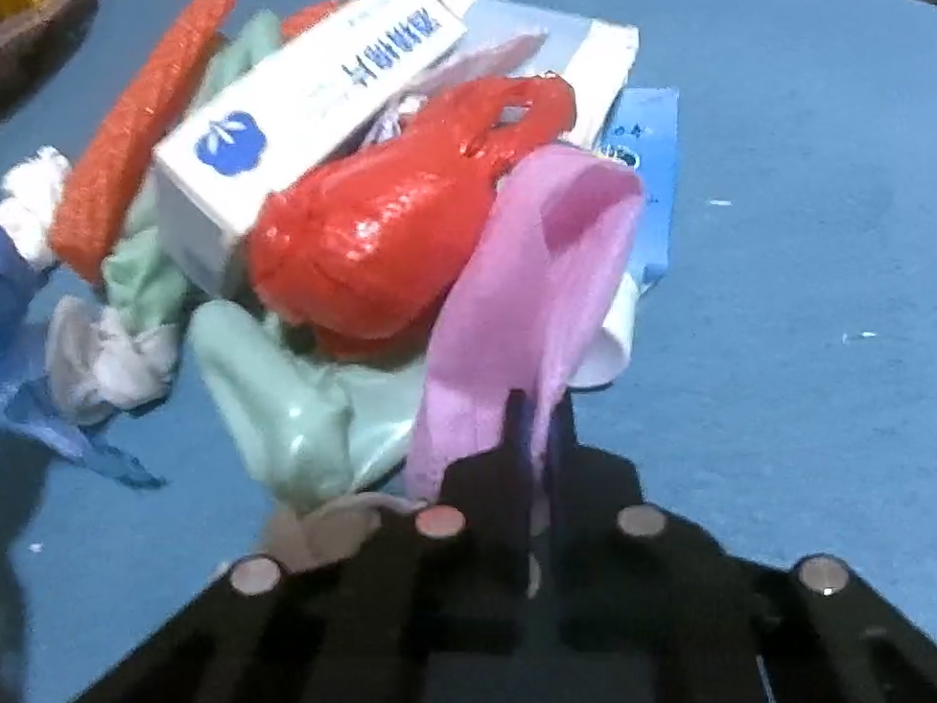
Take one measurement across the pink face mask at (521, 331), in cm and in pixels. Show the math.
Real span ≈ 3.0 cm
Edge pixels: (447, 297), (583, 360)
Apparent span = √((583 - 447)² + (360 - 297)²) = 150 px
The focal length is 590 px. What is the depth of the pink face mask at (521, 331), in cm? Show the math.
Distance = focal length · real span / apparent span = 590 · 3.0 / 150 = 11.8 cm
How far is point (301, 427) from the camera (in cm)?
12.1
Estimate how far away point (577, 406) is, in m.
0.15
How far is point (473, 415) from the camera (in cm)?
11.9
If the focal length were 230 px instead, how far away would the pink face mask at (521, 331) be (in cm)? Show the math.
Distance = focal length · real span / apparent span = 230 · 3.0 / 150 = 4.6 cm
